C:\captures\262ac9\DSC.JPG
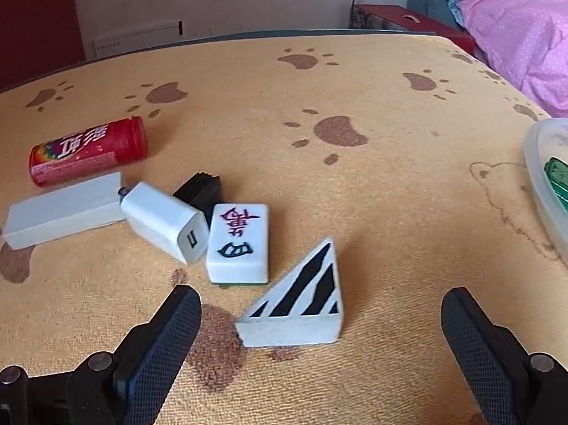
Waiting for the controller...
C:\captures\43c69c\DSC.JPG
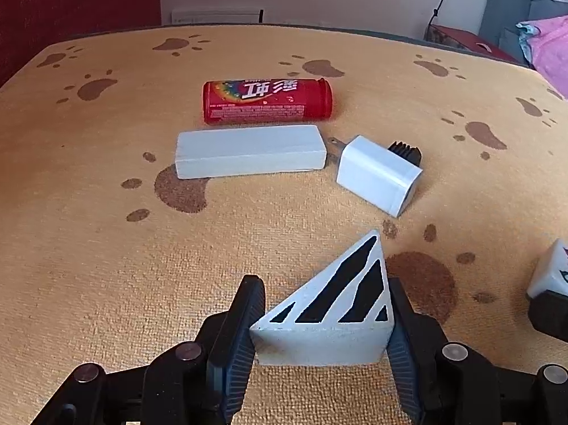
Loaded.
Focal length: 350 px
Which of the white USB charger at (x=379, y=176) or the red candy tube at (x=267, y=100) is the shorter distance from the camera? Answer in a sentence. That's the white USB charger.
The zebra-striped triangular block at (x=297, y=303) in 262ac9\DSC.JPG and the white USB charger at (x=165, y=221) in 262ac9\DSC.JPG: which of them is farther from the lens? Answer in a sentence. I'd go with the white USB charger.
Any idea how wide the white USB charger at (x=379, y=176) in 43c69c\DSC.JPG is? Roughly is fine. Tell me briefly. The white USB charger at (x=379, y=176) in 43c69c\DSC.JPG: about 32 millimetres.
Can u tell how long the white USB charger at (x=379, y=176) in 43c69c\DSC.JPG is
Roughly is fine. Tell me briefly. Around 45 millimetres, longest side.
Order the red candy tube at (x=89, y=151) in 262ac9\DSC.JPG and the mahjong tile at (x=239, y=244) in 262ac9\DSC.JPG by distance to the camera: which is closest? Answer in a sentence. The nearer one is the mahjong tile.
